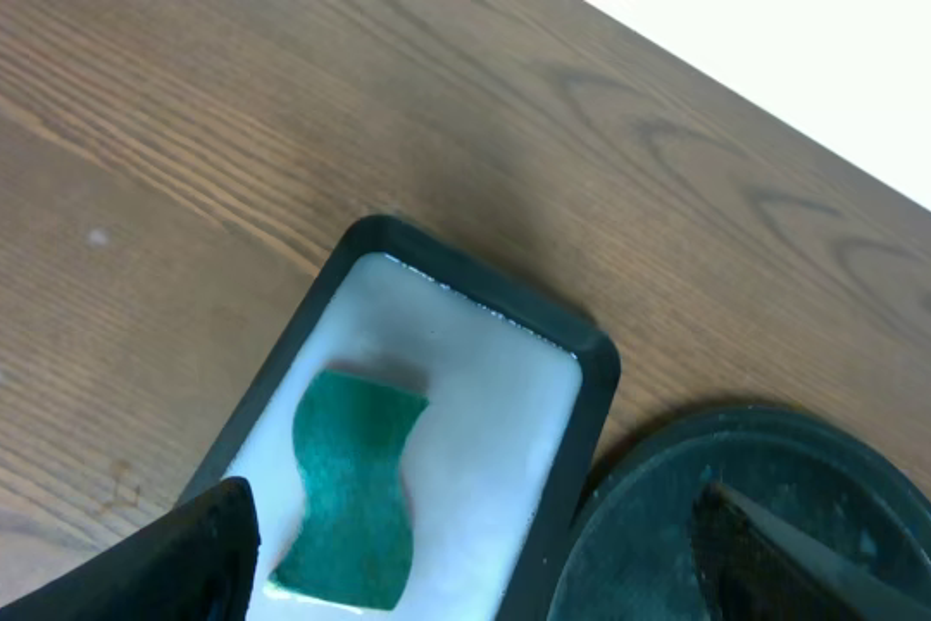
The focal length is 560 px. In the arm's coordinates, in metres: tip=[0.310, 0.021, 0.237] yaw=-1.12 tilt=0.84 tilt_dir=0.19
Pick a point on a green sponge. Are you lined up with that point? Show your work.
Green sponge: at (350, 554)
Spot straight below the gripper: (352, 511)
Gap right in the picture ≈ 0.000 m
Gap up in the picture ≈ -0.020 m
Picture right, in the arm's axes = (cos(yaw), sin(yaw)) = (cos(-1.12), sin(-1.12)) = (0.436, -0.900)
Picture up, in the arm's axes = (-sin(yaw), cos(yaw)) = (0.900, 0.436)
Move = gap right * picture right + gap up * picture up = 0.000 * (0.436, -0.900) + (-0.020) * (0.900, 0.436) = (-0.018, -0.009) m
New position = tip + move = (0.310, 0.021) + (-0.018, -0.009) = (0.292, 0.012) m
Distance to move = sqrt((-0.018)^2 + (-0.009)^2) = 0.02012 m
Lined up (within 0.02 m)? 0.02012 >= 0.02, so no
